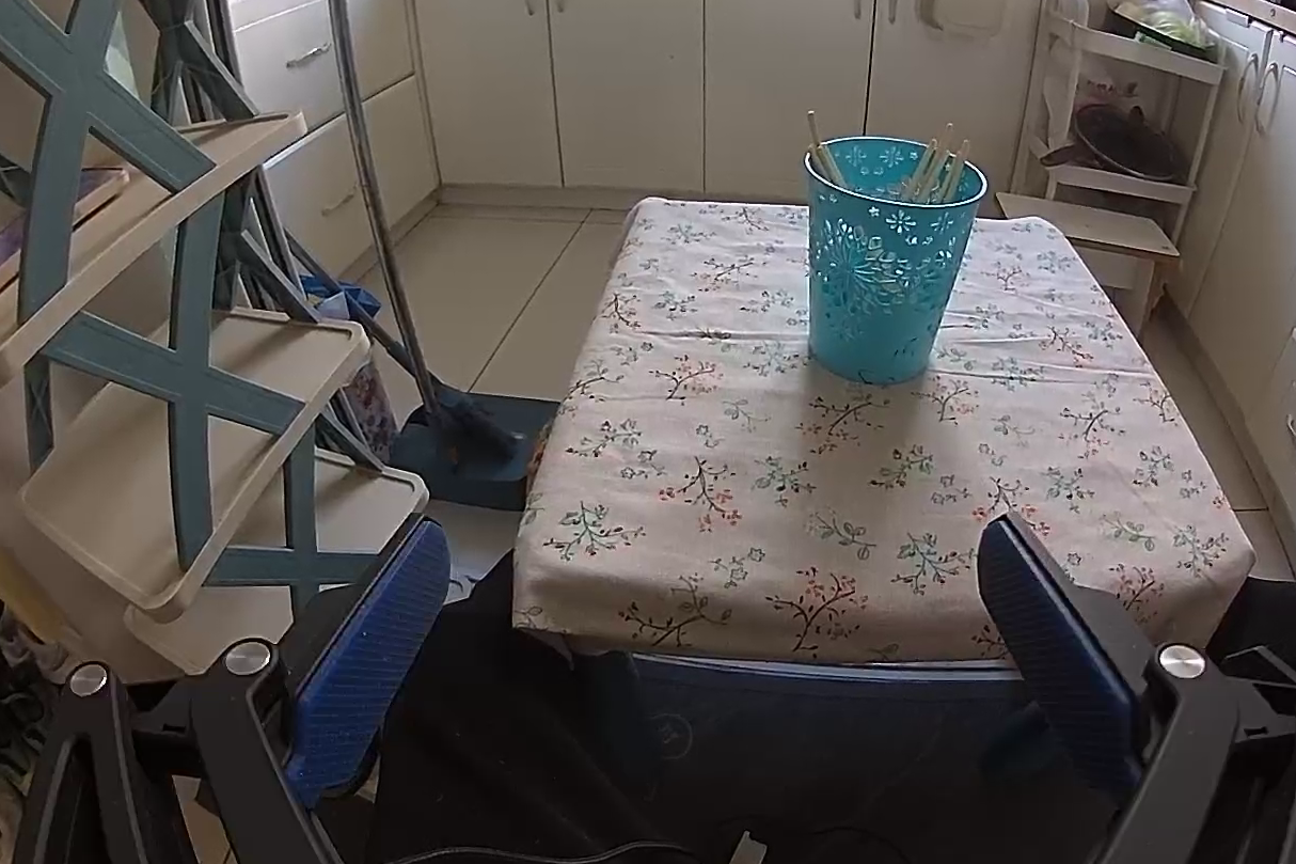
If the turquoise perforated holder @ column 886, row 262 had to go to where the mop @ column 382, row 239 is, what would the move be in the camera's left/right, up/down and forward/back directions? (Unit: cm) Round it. 49 left, then 6 up, then 23 forward
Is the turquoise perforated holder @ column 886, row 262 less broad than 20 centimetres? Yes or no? Yes
